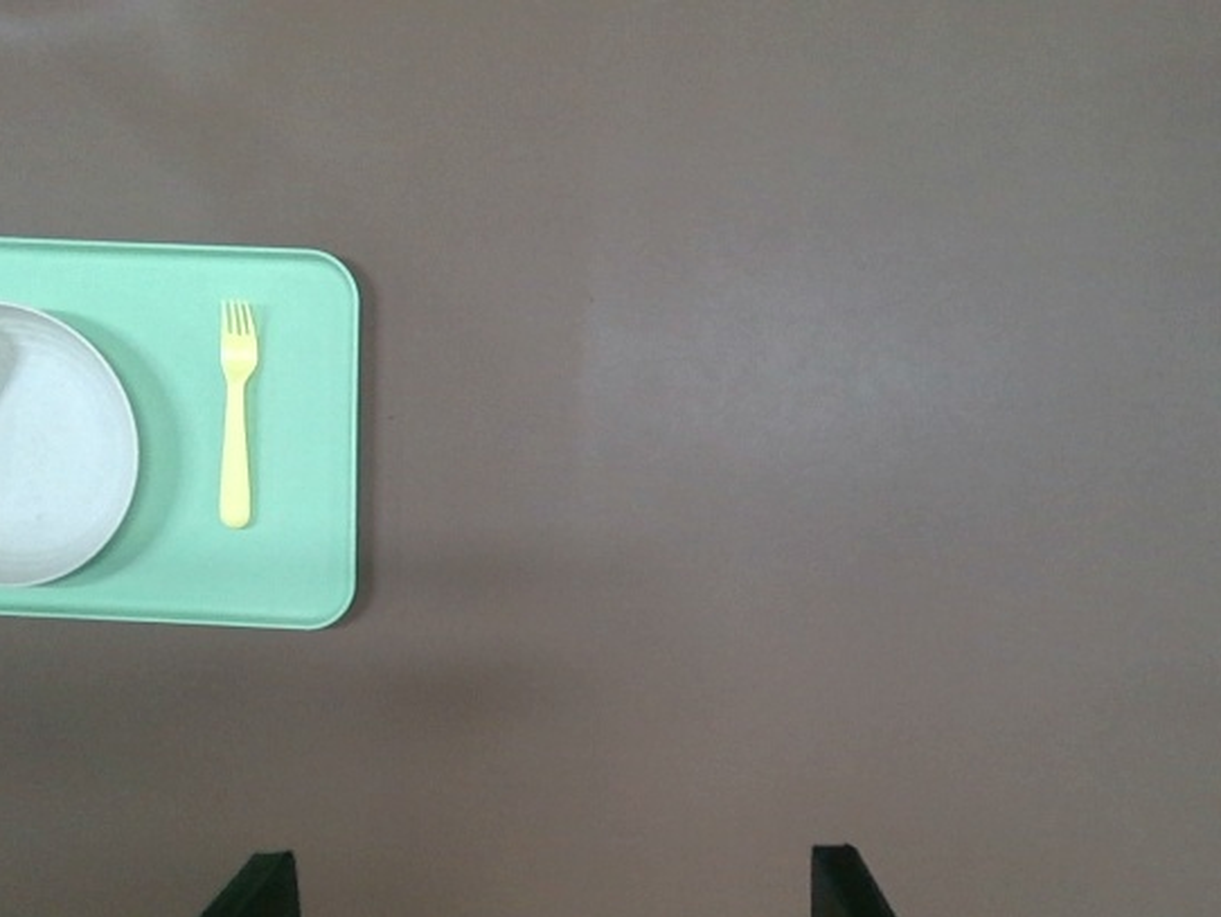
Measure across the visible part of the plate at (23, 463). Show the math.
Physical size ≈ 19.8 cm
Edge pixels: (13, 307), (13, 584)
Size in the image = 584 - 307 = 277 px
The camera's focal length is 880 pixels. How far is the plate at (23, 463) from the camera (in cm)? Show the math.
Distance = focal length * physical size / size in the image = 880 * 19.8 / 277 = 62.9 cm
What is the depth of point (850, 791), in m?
0.643
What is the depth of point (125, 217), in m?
0.605
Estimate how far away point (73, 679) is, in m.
0.647
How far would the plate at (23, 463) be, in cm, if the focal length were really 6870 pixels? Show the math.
Distance = focal length * physical size / size in the image = 6870 * 19.8 / 277 = 491.1 cm
